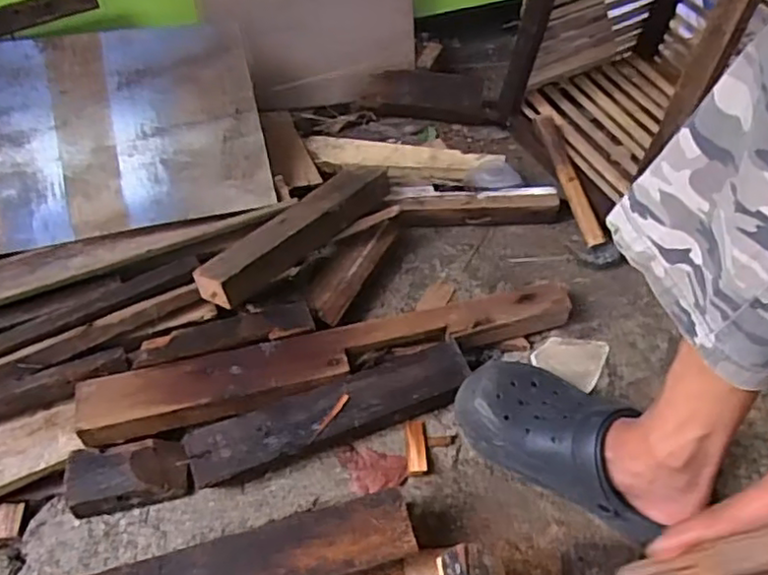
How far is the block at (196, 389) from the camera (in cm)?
71.5
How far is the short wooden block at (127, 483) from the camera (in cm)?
67.4
